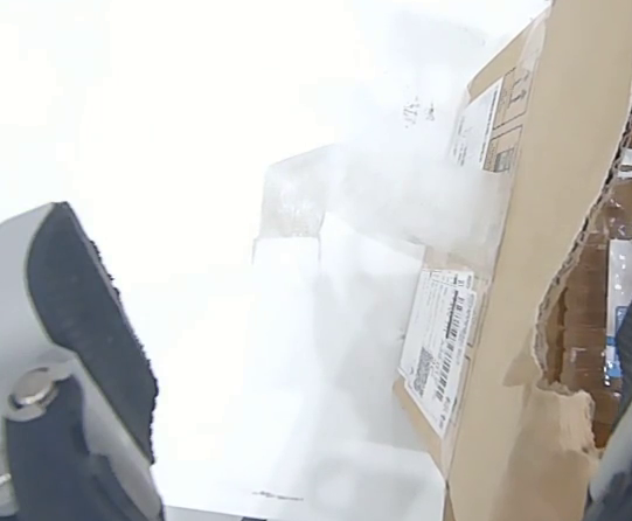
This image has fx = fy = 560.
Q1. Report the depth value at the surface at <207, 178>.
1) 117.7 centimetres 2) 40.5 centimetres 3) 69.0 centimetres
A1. 2

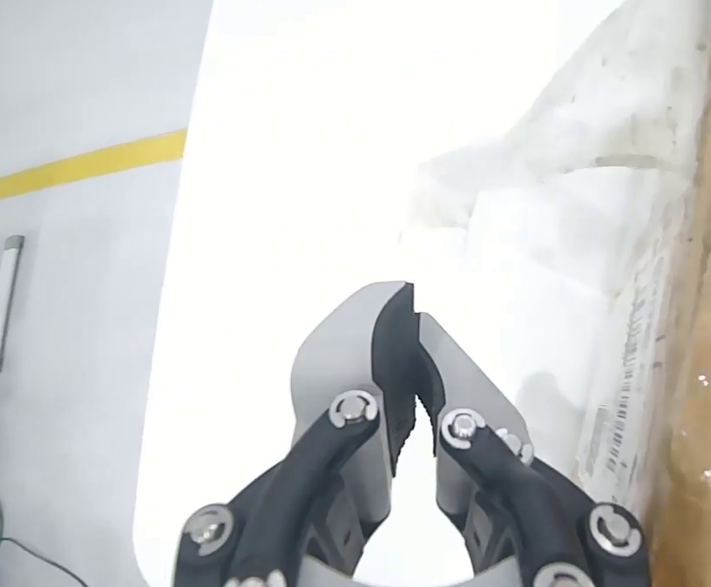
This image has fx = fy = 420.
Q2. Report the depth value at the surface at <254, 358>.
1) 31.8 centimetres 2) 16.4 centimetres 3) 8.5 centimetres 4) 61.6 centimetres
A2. 1

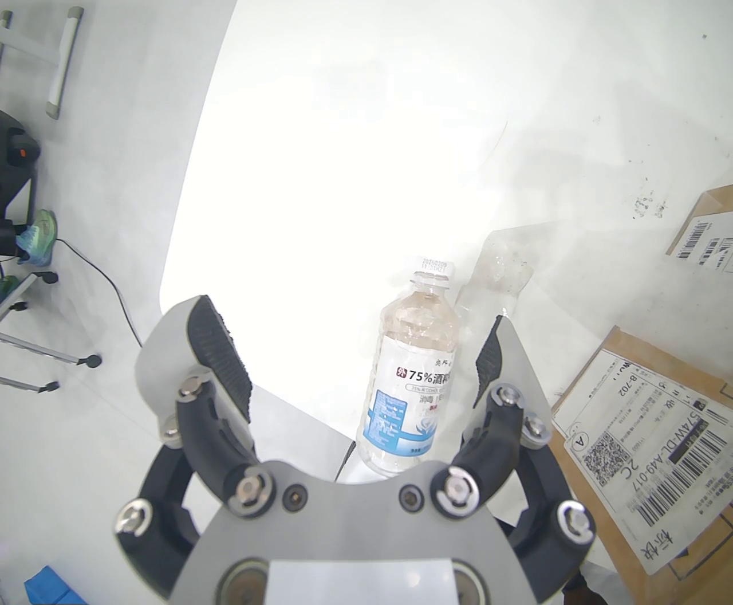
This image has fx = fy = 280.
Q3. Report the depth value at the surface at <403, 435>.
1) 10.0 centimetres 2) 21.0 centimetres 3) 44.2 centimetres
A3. 2

